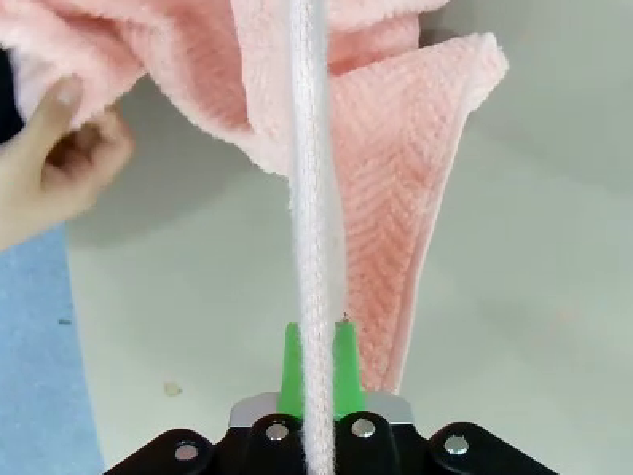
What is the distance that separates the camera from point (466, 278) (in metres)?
0.470

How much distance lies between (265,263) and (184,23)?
0.719 feet

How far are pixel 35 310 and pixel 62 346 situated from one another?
14.3cm

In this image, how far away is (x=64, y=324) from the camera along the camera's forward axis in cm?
165.1

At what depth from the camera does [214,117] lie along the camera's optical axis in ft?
1.269

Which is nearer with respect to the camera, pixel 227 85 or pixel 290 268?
pixel 227 85

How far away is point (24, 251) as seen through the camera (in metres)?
1.614

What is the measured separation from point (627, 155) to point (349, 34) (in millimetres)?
247

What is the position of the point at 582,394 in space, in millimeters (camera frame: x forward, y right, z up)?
(477, 241, -146)

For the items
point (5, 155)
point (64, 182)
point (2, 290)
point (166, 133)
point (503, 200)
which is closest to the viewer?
point (5, 155)

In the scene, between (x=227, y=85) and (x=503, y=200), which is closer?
(x=227, y=85)

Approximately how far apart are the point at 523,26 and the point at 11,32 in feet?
1.221

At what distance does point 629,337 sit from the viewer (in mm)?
455

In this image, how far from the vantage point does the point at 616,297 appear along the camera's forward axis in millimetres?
449

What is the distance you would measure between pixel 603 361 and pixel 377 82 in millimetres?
322

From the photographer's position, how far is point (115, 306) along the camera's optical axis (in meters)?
0.544

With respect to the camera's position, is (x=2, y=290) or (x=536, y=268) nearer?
(x=536, y=268)

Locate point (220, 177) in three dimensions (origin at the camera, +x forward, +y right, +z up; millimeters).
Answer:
(489, -82, 51)

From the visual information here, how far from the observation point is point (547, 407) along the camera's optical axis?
19.15 inches

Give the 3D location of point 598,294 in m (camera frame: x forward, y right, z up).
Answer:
(0.452, 0.239, -0.051)

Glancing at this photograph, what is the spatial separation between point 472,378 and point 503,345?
0.136 feet

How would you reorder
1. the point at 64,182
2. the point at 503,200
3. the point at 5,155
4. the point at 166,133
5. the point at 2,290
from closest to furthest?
1. the point at 5,155
2. the point at 64,182
3. the point at 503,200
4. the point at 166,133
5. the point at 2,290

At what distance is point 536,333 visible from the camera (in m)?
0.471
